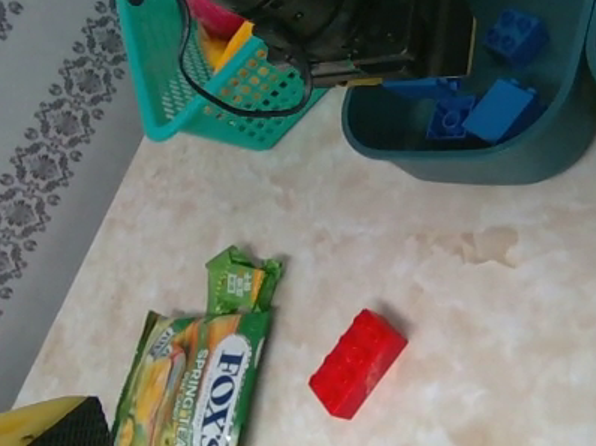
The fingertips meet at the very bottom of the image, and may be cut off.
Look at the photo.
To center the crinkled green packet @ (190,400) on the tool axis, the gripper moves 0.137 metres left and 0.246 metres down.
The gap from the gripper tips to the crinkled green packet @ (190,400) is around 0.382 metres.
